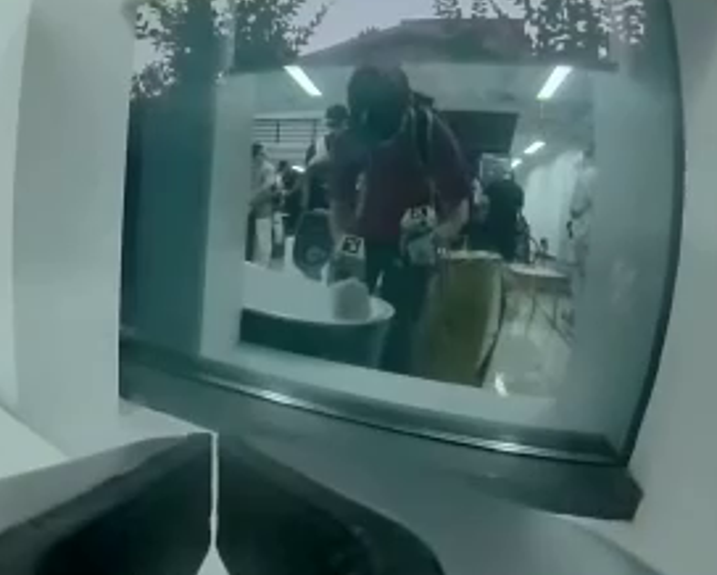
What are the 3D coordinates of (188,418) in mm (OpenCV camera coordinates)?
(-281, 235, 632)

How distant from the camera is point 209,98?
0.71 m

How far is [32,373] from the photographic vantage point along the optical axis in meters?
0.41

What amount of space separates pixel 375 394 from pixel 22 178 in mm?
702

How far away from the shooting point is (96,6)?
380mm

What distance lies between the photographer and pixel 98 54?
0.41m

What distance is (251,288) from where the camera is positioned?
804mm

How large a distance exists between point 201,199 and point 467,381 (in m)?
0.64

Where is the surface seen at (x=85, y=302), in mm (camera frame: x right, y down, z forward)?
(-395, 31, 490)

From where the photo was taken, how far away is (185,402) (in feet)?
2.11

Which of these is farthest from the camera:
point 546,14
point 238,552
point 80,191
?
point 546,14

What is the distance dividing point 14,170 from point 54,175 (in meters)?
0.06

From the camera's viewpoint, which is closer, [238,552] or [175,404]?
[238,552]

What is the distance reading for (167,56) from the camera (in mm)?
674

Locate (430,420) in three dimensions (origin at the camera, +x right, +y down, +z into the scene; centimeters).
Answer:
(13.0, 22.8, 70.5)

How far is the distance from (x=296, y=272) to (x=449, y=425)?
394 millimetres

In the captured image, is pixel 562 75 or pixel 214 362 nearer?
pixel 562 75

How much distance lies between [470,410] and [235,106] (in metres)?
0.74

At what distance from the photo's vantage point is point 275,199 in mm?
752

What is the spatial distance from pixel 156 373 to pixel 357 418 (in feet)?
1.25

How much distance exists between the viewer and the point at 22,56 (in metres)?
0.30

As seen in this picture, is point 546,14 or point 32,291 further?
point 546,14

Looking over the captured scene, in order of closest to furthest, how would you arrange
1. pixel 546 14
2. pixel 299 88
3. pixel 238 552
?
pixel 238 552 < pixel 546 14 < pixel 299 88
